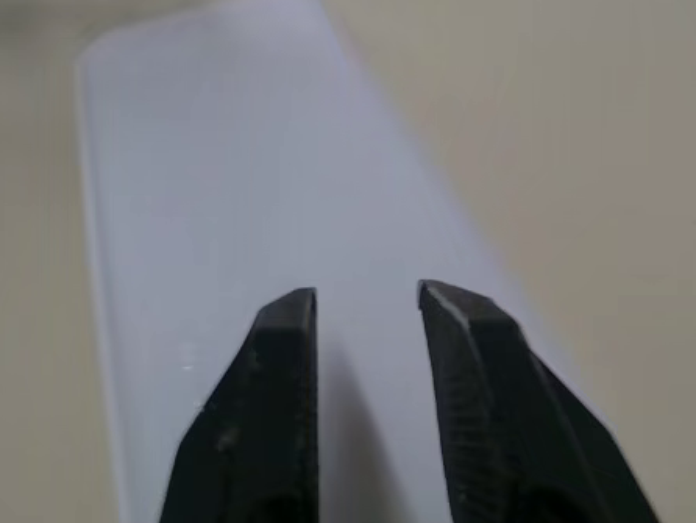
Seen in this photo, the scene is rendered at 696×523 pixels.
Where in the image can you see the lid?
(228, 161)

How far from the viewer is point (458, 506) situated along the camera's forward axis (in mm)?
81

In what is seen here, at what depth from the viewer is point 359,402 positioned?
10.4 centimetres

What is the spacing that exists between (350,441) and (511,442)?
0.04 meters

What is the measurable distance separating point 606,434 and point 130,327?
4.15 inches

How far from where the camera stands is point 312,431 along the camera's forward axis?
2.82 inches

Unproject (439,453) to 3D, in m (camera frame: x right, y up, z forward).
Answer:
(0.014, -0.030, 0.098)

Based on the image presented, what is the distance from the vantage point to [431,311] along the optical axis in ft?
0.31

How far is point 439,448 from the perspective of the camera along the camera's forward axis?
0.322 feet

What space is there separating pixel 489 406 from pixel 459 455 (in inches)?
0.49

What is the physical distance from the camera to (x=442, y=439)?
0.294 ft

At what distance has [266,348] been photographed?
0.250 ft

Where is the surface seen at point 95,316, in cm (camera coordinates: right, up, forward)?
(-6.0, -1.3, 14.3)

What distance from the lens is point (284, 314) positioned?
8.4cm
